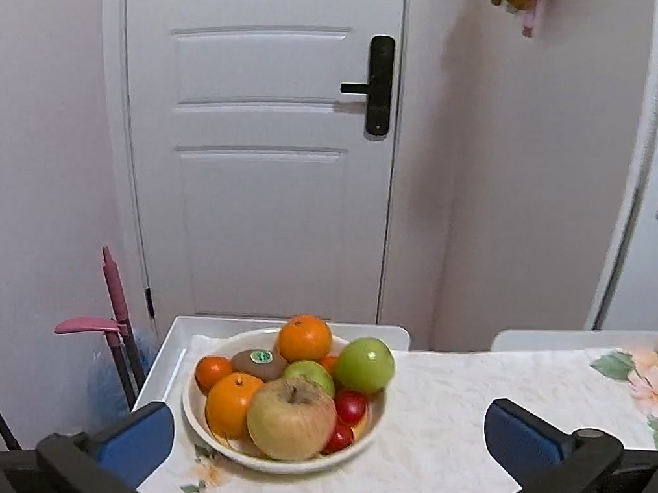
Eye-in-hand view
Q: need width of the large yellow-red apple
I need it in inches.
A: 2.8 inches
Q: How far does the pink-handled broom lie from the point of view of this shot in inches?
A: 25.3 inches
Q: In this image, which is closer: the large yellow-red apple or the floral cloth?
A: The large yellow-red apple
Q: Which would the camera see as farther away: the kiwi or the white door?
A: The white door
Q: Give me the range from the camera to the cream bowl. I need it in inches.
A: 15.7 inches
